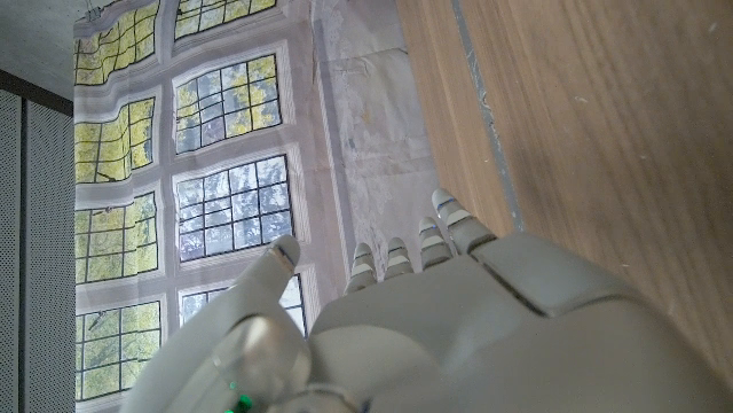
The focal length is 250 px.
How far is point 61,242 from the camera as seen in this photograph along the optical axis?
1.055 m

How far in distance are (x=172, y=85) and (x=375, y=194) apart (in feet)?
1.862

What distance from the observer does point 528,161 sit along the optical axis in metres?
0.197

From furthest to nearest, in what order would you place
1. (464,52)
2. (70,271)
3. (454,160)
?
(70,271) → (454,160) → (464,52)

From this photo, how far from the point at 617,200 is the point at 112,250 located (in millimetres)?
883

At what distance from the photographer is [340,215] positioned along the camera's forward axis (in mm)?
505

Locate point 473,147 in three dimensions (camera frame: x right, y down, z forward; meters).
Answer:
(0.132, -0.071, 0.299)

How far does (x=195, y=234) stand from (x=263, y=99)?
308 millimetres

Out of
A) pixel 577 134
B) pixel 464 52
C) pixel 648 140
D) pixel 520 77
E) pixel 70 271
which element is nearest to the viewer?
pixel 648 140

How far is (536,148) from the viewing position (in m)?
0.185

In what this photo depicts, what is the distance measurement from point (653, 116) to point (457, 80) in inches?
9.04

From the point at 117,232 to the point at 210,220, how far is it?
0.291m

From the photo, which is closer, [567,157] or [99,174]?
[567,157]

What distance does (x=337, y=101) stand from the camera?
0.543 metres

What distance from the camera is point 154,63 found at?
65.5cm

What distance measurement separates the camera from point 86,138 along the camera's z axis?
0.674m

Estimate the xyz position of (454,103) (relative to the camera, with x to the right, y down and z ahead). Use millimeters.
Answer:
(122, -132, 334)

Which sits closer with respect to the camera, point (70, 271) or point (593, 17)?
point (593, 17)

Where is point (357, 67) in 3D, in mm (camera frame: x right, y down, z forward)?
(-7, -291, 553)

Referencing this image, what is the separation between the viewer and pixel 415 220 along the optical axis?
49.4 cm

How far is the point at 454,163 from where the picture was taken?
1.261 feet

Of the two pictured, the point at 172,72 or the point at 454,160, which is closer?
the point at 454,160

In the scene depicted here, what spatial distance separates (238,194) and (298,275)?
20.7 cm
